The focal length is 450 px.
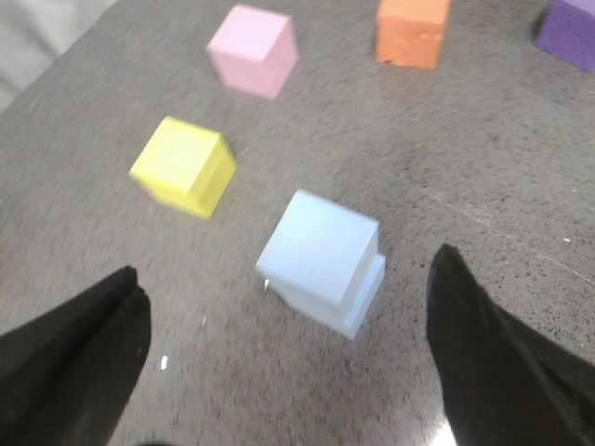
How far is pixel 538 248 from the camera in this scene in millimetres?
382

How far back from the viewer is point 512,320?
8.4 centimetres

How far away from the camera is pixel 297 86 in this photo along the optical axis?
489 mm

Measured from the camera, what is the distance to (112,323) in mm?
87

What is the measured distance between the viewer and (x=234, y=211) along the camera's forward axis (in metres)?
0.436

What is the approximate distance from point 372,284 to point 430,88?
0.762 feet

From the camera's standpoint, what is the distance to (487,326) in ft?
0.276

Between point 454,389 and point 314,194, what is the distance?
13.49 inches

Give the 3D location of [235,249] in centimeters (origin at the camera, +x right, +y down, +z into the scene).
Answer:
(-5.8, 4.3, 42.0)

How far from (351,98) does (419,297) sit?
215 millimetres

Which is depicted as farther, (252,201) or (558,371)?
(252,201)

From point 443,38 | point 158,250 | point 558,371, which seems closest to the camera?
point 558,371

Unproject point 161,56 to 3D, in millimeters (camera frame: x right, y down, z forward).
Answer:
(-160, -171, 536)

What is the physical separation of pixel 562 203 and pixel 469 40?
0.199 meters

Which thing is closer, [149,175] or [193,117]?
[149,175]

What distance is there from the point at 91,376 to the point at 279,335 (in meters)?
0.312

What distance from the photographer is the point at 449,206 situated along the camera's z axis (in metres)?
0.408

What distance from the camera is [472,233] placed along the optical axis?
39.5 cm

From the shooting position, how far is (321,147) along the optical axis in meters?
0.454

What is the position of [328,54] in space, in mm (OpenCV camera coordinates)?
(33, -163, 502)

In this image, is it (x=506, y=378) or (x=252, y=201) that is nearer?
(x=506, y=378)

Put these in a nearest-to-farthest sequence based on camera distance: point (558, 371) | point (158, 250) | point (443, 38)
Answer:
point (558, 371) → point (158, 250) → point (443, 38)

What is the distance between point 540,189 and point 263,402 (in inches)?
11.70
